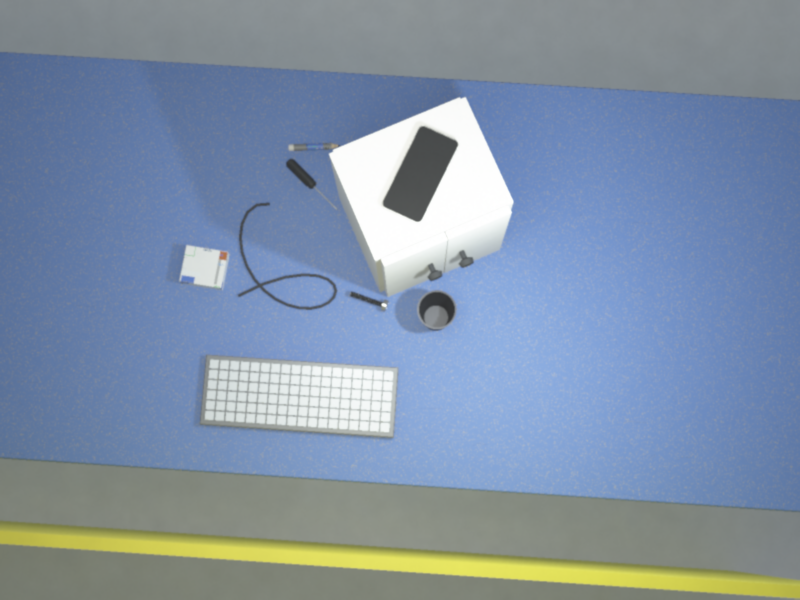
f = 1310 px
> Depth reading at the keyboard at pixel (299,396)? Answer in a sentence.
I'd estimate 2.41 meters.
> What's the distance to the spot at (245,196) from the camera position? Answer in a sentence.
Its depth is about 2.49 meters.
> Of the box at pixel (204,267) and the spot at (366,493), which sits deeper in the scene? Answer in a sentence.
The farther one is the spot at (366,493).
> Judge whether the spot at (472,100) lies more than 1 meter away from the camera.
Yes
